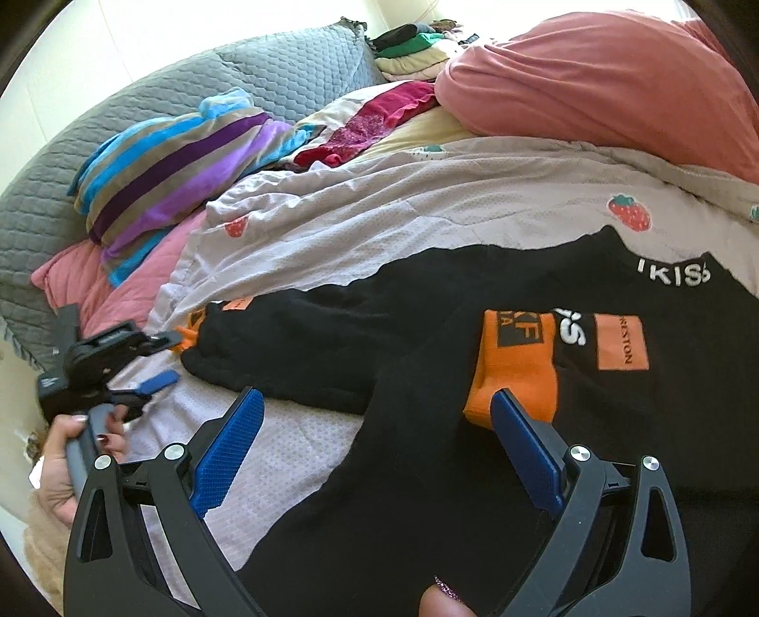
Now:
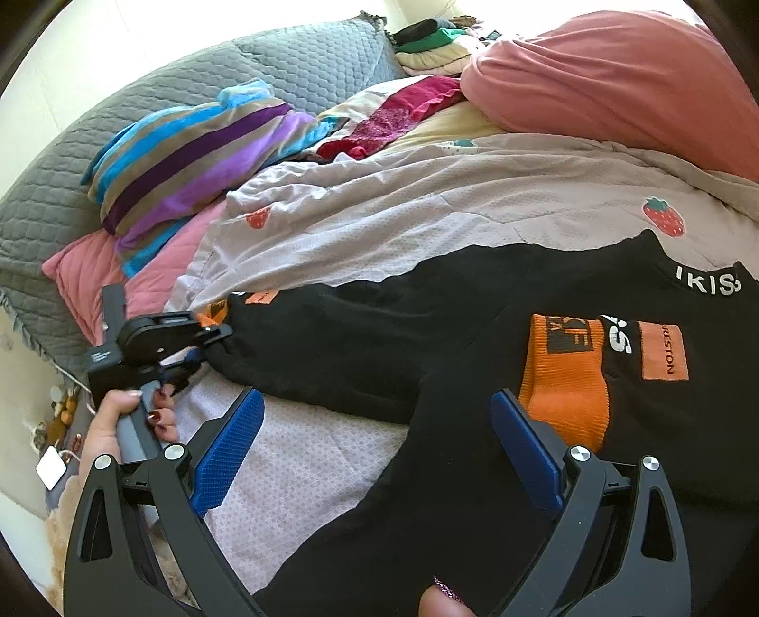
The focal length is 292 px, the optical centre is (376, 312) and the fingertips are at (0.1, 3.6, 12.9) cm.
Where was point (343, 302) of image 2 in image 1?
[312, 305]
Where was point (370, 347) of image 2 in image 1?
[334, 346]
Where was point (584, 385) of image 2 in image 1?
[533, 376]
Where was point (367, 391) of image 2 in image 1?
[331, 386]
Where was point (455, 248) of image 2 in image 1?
[416, 251]
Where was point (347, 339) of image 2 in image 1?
[313, 339]
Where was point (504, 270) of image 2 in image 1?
[461, 270]
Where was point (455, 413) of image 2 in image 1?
[407, 403]
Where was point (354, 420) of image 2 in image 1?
[320, 412]
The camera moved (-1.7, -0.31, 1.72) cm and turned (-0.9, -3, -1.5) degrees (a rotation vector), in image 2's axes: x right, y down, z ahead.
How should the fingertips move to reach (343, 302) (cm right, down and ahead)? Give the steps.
In image 1: (312, 305)
Lens distortion: small
Corrected for the turn = (312, 305) rotated by (0.9, 3, 1.5) degrees = (328, 299)
Disparity in x = 328 - 343 = -15 px
Pixels from centre = 328 - 376 = -48 px
Depth = (focal length * move right - pixels from centre * move ahead) / disparity = (292 * (-1.7) - (-48) * 1.72) / (-15) = (-496.4 - (-82.56)) / (-15) = -413.84 / (-15) = 27.6 cm
Right of the camera = (x - centre x) * depth / focal length = (343 - 376) * 27.6 / 292 = -3.1 cm
Down from the camera = (y - centre y) * depth / focal length = (302 - 312) * 27.6 / 292 = -0.9 cm
From the fingertips = (right, down, depth) - fingertips = (-3.1, -0.9, 27.6) - (0.1, 3.6, 12.9) = (-3.2, -4.5, 14.7) cm
Would closing now pinch that exact spot? no
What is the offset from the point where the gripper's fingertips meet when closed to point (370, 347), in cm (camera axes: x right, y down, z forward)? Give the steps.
In image 1: (334, 346)
Lens distortion: small
Corrected for the turn = (334, 346) rotated by (0.9, 3, 1.5) degrees = (349, 340)
Disparity in x = 349 - 370 = -21 px
Pixels from centre = 349 - 376 = -27 px
Depth = (focal length * move right - pixels from centre * move ahead) / disparity = (292 * (-1.7) - (-27) * 1.72) / (-21) = (-496.4 - (-46.44)) / (-21) = -449.96 / (-21) = 21.4 cm
Right of the camera = (x - centre x) * depth / focal length = (370 - 376) * 21.4 / 292 = -0.4 cm
Down from the camera = (y - centre y) * depth / focal length = (347 - 312) * 21.4 / 292 = 2.6 cm
From the fingertips = (right, down, depth) - fingertips = (-0.4, 2.6, 21.4) - (0.1, 3.6, 12.9) = (-0.5, -1.0, 8.5) cm
Would closing now pinch that exact spot? no
